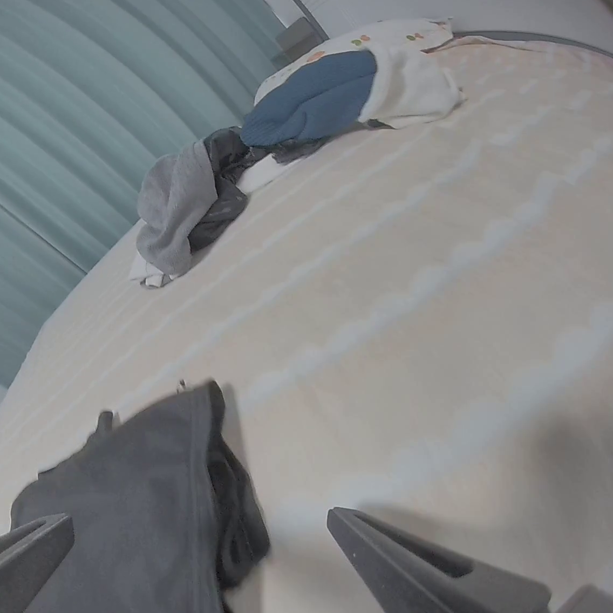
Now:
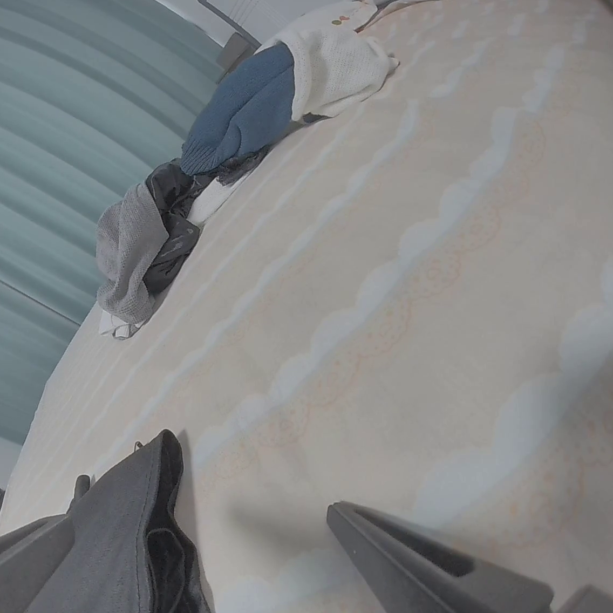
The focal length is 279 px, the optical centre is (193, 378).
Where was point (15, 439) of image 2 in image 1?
[1, 380]
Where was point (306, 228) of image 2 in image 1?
[367, 221]
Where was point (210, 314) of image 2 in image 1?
[264, 276]
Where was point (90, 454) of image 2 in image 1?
[111, 392]
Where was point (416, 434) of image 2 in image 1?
[451, 388]
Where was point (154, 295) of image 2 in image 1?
[193, 251]
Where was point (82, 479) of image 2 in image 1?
[106, 415]
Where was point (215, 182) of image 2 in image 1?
[270, 157]
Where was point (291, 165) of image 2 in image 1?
[352, 162]
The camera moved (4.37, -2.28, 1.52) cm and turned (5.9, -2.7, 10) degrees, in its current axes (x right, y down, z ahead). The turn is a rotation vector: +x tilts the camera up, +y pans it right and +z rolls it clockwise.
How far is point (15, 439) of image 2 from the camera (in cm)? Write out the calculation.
In image 1: (1, 380)
Lens distortion: too large to triangulate
Depth ≈ 235.8 cm
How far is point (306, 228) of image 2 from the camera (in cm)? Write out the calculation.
In image 1: (367, 221)
Lens distortion: too large to triangulate
Depth ≈ 16.2 cm
